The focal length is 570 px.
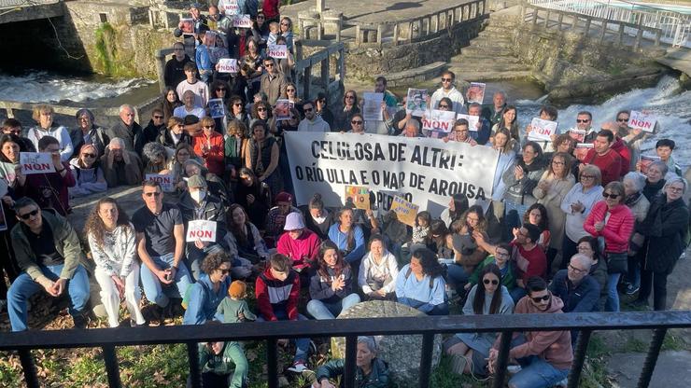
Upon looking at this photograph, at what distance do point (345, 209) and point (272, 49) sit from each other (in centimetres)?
490

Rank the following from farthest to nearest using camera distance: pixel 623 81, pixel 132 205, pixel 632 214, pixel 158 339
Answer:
pixel 623 81 > pixel 132 205 > pixel 632 214 > pixel 158 339

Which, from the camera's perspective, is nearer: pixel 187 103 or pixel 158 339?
pixel 158 339

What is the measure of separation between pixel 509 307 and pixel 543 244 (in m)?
1.51

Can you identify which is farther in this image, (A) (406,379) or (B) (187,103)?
(B) (187,103)

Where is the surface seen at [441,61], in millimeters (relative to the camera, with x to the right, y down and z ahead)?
(3769, -5241, 22328)

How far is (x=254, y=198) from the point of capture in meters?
8.04

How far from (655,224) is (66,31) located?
79.5 ft

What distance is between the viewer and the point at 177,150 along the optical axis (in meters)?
7.41

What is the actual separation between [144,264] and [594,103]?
15.5 m

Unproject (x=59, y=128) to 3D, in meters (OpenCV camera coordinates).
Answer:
(-4.06, -0.93, 8.04)

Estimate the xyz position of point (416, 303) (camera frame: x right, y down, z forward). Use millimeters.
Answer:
(808, 1241, 6410)

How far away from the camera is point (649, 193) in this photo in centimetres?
701

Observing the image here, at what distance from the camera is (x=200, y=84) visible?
9.38 meters

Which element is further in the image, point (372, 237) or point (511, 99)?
point (511, 99)

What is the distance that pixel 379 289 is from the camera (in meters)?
6.78

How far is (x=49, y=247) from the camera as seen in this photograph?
5750mm

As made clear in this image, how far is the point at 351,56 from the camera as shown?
2014 cm

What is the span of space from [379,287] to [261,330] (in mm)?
5150

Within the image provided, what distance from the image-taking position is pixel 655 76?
17250 mm

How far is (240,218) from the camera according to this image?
704cm

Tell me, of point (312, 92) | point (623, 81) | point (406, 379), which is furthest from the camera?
point (623, 81)

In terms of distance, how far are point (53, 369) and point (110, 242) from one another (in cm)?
145
